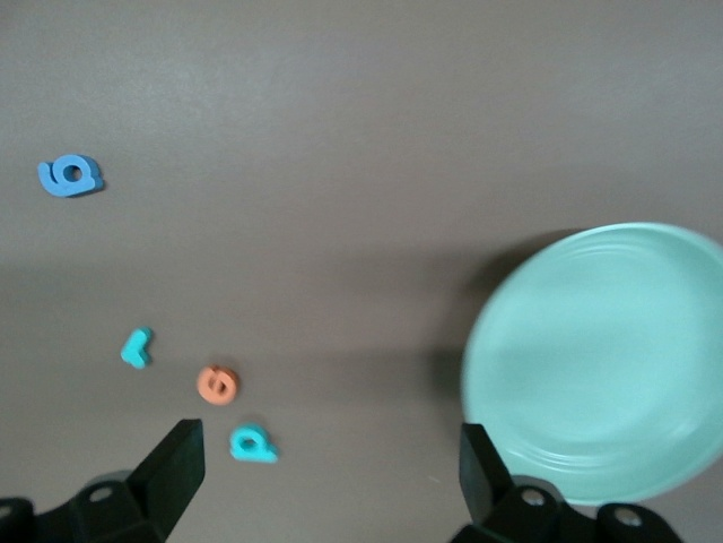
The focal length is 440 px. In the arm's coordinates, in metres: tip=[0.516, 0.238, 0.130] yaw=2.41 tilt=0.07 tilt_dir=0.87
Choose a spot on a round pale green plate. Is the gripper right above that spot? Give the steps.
Round pale green plate: at (593, 370)
Spot straight below the gripper: (346, 322)
Gap right in the image ≈ 0.172 m
Gap up in the image ≈ -0.036 m
Image right, in the arm's axes = (cos(yaw), sin(yaw)) = (cos(2.41), sin(2.41)) = (-0.744, 0.668)
Image up, in the arm's axes = (-sin(yaw), cos(yaw)) = (-0.668, -0.744)
Move = gap right × image right + gap up × image up = 0.172 × (-0.744, 0.668) + (-0.036) × (-0.668, -0.744) = (-0.104, 0.142) m
New position = tip + move = (0.516, 0.238) + (-0.104, 0.142) = (0.412, 0.380) m
Length of the move = √((-0.104)² + 0.142²) = 0.176 m
Lined up (within 0.02 m)? 0.176 ≥ 0.02, so no
